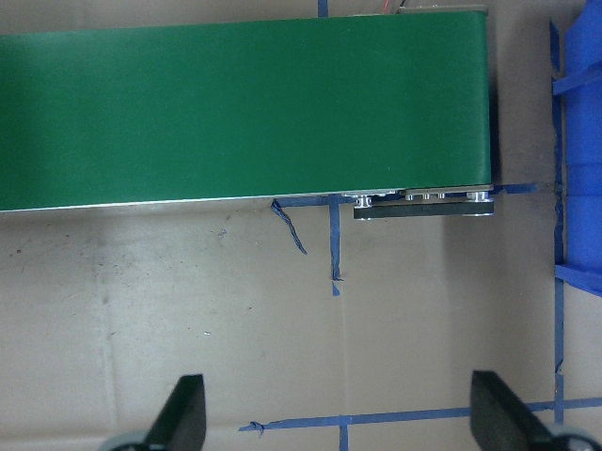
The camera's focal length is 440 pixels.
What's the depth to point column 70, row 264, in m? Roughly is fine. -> 0.45 meters
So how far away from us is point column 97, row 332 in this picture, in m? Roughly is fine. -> 0.46 meters
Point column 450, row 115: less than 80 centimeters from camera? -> yes
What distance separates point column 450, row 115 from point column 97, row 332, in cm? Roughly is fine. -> 41 centimeters
